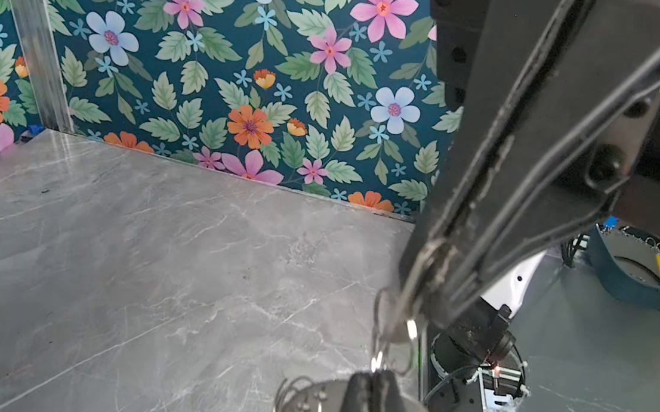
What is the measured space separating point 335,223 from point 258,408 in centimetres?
31.3

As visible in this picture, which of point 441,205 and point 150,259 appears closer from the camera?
point 441,205

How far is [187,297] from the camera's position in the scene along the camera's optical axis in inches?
23.01

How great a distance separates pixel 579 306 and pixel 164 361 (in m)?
0.647

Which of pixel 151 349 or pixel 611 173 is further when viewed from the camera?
pixel 151 349

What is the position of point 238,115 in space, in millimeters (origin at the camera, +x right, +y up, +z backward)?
(-169, 163, -770)

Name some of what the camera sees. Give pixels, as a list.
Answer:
- tiny silver-grey key [401,322]

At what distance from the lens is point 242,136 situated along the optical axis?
0.796 m

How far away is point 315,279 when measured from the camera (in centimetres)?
63.6

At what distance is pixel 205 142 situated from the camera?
0.822m

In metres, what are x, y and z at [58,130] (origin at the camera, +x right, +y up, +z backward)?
(-0.518, 0.142, -0.832)

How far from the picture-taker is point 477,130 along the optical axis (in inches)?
3.42

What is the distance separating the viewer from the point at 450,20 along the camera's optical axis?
12.6 cm

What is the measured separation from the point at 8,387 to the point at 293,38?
0.548 metres

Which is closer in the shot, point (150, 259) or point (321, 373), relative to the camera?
point (321, 373)

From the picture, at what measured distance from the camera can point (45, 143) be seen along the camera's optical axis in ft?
2.486

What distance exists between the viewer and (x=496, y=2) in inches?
3.86

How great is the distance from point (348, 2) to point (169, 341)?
509 mm
